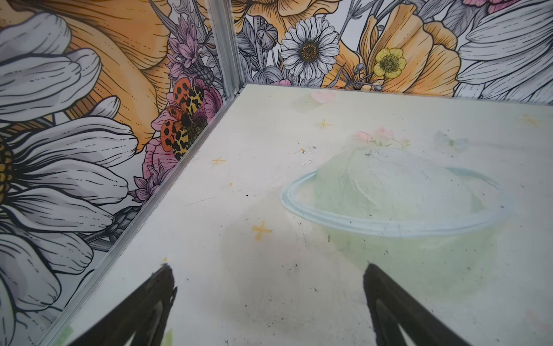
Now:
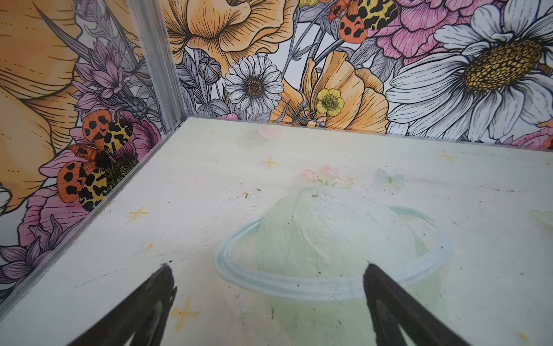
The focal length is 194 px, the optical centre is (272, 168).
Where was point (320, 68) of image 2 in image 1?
[383, 26]
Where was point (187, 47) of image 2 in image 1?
[247, 15]
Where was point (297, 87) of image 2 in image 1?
[354, 49]
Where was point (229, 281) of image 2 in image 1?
[293, 213]
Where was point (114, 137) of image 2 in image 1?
[192, 101]
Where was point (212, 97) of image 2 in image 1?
[268, 64]
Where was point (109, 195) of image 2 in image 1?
[190, 149]
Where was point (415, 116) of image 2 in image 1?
[495, 75]
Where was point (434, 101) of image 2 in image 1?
[523, 56]
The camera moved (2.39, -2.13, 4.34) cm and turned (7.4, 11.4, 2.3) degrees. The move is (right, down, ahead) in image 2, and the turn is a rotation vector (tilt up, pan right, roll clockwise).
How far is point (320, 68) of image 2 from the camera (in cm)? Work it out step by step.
Match in image 1: (383, 26)
Lens distortion: small, but non-square pixels can throw off triangulation
Depth by eye ~ 38.8 cm
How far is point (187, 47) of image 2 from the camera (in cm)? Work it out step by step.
Match in image 1: (247, 15)
Lens distortion: small, but non-square pixels can throw off triangulation
Depth by eye ~ 41.3 cm
